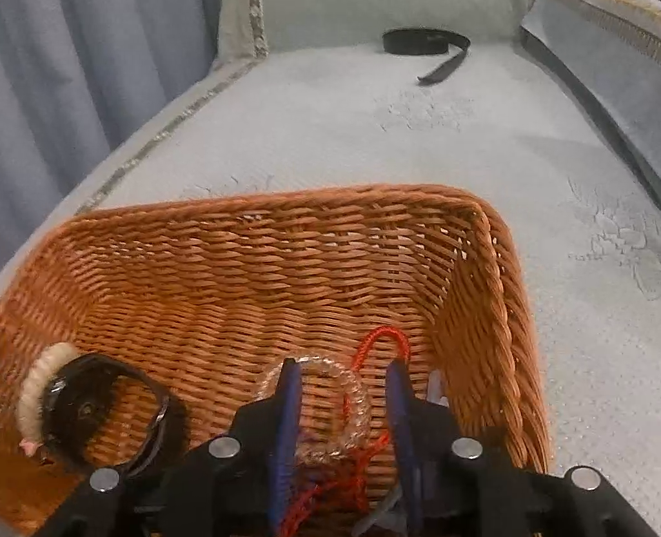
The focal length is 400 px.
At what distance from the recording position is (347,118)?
451 mm

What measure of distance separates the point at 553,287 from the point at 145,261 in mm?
264

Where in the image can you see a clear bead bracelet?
(354, 407)

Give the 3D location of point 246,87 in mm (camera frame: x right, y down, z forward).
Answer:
(-154, -326, 651)

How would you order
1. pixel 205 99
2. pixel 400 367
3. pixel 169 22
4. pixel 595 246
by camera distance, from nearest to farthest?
pixel 400 367, pixel 595 246, pixel 205 99, pixel 169 22

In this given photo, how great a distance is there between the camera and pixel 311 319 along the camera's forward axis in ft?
0.70

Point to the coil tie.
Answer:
[41,387]

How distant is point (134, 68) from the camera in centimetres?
64.9

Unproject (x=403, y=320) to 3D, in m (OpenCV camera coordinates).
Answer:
(0.038, 0.027, 0.204)

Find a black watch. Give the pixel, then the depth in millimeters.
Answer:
(109,416), 173 millimeters

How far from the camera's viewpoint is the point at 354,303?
215mm

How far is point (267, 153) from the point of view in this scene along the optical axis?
0.41 m

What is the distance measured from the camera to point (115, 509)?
5.7cm

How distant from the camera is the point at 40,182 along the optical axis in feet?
1.65

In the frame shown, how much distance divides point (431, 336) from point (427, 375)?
0.02 m

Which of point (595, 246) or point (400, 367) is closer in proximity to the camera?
point (400, 367)

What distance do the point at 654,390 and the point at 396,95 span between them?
45.9 cm

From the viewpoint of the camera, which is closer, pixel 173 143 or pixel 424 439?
pixel 424 439

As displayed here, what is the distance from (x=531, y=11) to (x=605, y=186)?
637 millimetres

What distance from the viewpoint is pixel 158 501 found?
66mm
